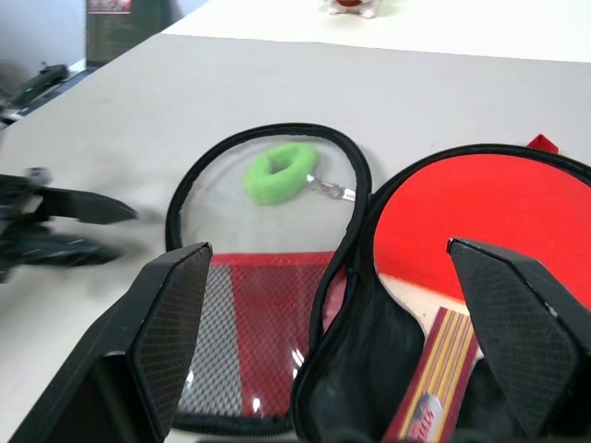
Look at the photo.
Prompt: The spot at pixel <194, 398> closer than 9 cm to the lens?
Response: no

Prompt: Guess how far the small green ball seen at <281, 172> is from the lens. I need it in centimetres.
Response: 31.9 cm

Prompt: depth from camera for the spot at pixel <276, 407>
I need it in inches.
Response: 8.3 in

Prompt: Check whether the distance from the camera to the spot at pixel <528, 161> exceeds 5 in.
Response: yes

